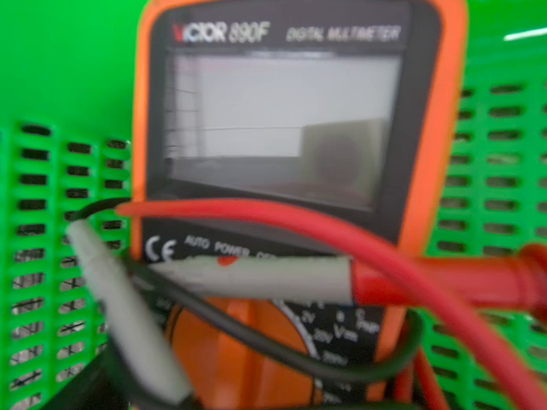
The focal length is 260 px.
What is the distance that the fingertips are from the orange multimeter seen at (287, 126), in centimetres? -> 7.5 centimetres
